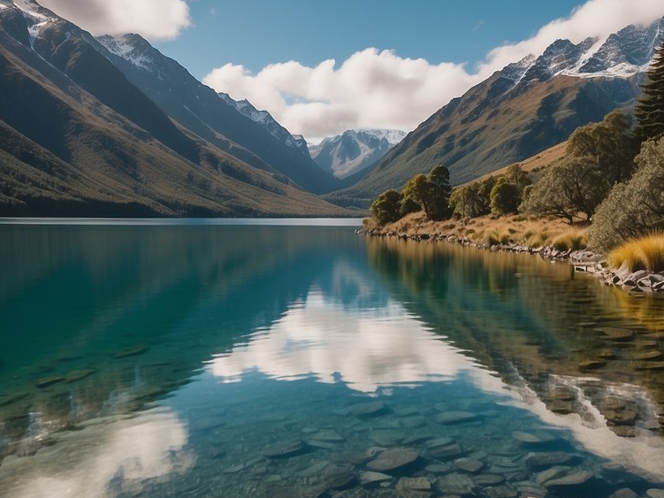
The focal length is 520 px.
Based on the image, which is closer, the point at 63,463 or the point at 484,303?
the point at 63,463

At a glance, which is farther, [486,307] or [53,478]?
[486,307]

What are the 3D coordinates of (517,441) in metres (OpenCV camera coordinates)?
(3.73, 3.82, 10.42)

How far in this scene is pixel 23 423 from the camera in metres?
13.4

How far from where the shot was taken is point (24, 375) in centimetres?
1778

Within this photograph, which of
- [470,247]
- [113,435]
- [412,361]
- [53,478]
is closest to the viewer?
[53,478]

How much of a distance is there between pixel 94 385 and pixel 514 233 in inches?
2452

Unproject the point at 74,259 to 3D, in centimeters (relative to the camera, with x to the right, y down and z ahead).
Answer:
(-2767, 97, 5982)

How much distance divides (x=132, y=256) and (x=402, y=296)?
4227 centimetres

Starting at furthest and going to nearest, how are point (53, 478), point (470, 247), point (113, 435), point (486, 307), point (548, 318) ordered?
point (470, 247) > point (486, 307) > point (548, 318) > point (113, 435) > point (53, 478)

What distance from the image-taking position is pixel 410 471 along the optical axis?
375 inches

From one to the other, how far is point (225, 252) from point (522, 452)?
64941 millimetres

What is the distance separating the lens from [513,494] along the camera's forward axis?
847 cm

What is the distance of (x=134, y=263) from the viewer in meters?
57.0

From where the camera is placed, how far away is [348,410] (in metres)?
13.1

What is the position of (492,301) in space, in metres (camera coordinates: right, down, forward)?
(8.86, 2.82, 28.19)

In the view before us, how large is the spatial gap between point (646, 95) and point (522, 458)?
69421 millimetres

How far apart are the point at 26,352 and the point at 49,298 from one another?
14.6 metres

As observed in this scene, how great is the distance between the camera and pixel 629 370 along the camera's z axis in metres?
14.5

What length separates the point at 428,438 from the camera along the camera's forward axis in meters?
11.0

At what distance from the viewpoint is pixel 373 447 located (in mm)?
10750

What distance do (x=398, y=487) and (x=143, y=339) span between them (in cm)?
1632

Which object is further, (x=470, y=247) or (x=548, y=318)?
(x=470, y=247)
